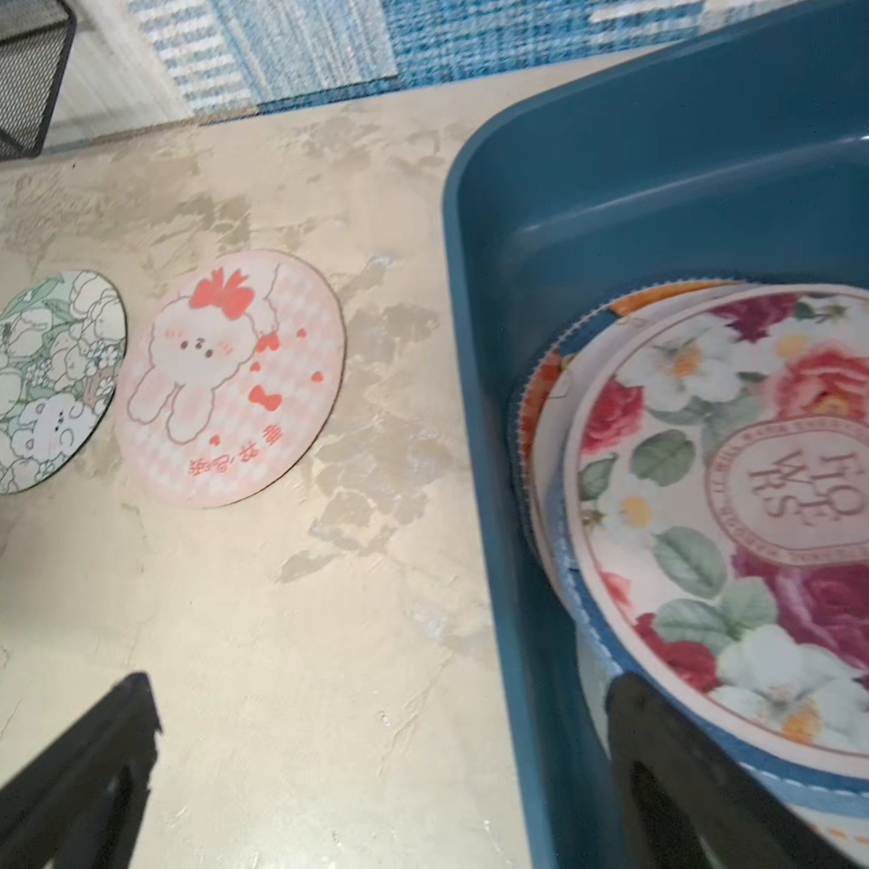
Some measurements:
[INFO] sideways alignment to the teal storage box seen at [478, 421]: 0.04 m right
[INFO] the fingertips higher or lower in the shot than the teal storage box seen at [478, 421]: lower
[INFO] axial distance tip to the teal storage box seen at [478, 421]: 0.11 m
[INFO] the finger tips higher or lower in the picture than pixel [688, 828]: higher
